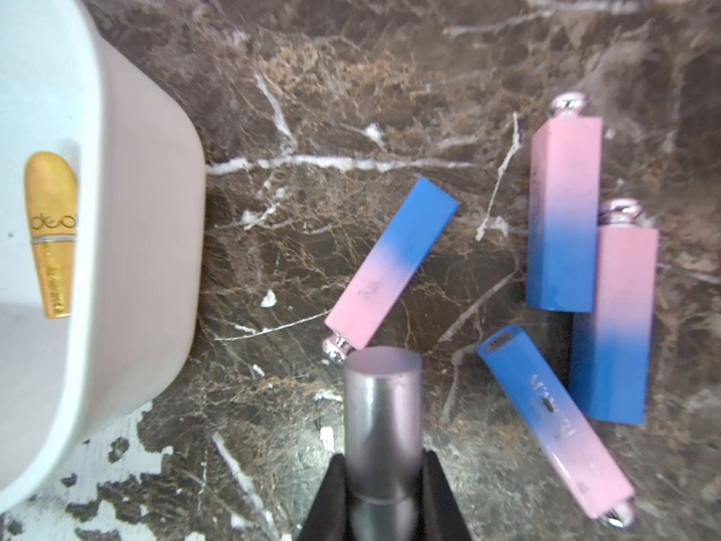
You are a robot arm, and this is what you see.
Q1. I'm checking: the point at (x=497, y=261) further than 8 centimetres from the camera? Write 1 for yes and 0 for no.
A1. 1

Q2. is the camera less than 30 centimetres away from the point at (x=614, y=188)
Write 1 for yes and 0 for no.
A2. 1

Q3. which one is more distant the point at (x=104, y=467) or the point at (x=181, y=221)
A3. point at (x=104, y=467)

Q4. Depth reading at the point at (x=359, y=51) (centimeters)? Leave out the unit.
A4. 14.5

